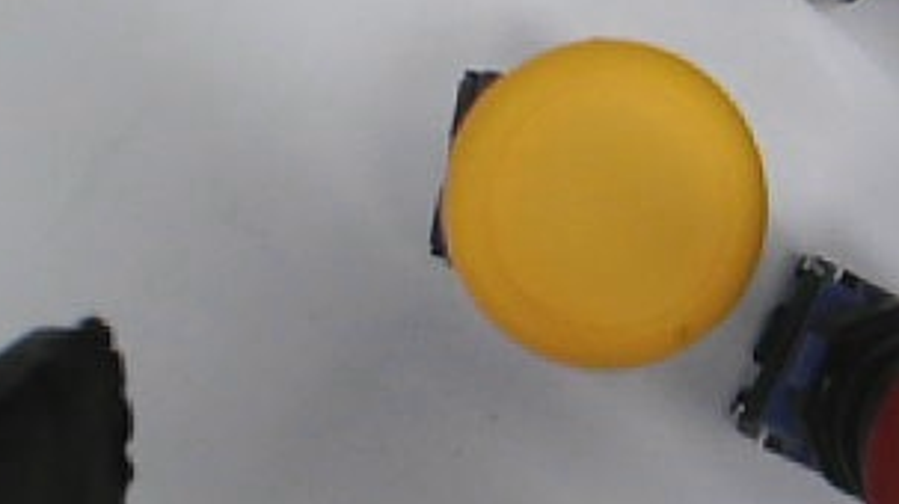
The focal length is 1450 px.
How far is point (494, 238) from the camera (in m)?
0.168
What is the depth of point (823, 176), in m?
0.247
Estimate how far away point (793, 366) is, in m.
0.217
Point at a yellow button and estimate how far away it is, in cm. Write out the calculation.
Pixel: (606, 185)
Edge pixels: (605, 42), (605, 366)
Span in pixels = 366 − 42 = 324 px
True span ≈ 3.8 cm
Distance from the camera = focal length × true span / span in pixels = 1450 × 3.8 / 324 = 17.0 cm
